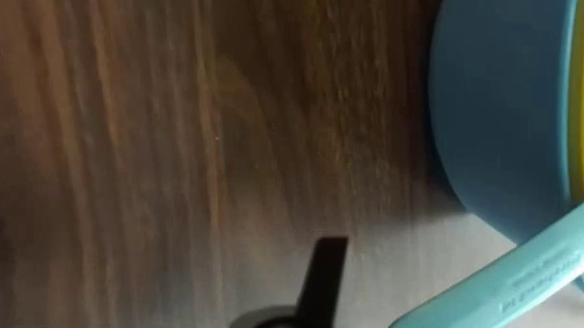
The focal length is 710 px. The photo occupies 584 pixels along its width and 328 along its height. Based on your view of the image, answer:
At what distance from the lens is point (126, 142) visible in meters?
0.167

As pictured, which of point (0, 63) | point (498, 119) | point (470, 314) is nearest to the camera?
point (0, 63)

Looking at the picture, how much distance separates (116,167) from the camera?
166mm

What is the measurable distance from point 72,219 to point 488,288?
0.343ft

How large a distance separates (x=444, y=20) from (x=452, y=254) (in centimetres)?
9.9

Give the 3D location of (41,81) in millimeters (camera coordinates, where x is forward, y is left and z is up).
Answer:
(151, 48, 16)

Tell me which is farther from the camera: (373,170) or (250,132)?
(373,170)

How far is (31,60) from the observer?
0.149 metres

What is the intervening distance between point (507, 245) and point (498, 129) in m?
0.125

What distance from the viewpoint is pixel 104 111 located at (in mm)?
162

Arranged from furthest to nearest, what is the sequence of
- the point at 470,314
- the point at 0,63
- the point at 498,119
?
the point at 498,119
the point at 470,314
the point at 0,63

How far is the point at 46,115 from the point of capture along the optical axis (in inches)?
6.01

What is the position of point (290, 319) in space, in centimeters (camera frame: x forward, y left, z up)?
(11.8, 0.0, -2.6)

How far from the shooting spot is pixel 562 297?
0.406m

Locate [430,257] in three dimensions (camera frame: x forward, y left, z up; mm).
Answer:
(278, -55, -37)

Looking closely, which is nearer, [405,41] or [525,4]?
[525,4]

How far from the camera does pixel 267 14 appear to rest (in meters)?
0.194

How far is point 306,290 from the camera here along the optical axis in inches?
5.14

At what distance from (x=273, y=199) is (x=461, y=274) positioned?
0.126 metres

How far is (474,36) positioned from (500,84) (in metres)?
0.023

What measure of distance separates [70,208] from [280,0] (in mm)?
79

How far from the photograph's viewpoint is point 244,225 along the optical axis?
0.650ft

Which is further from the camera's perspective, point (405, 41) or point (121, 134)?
point (405, 41)
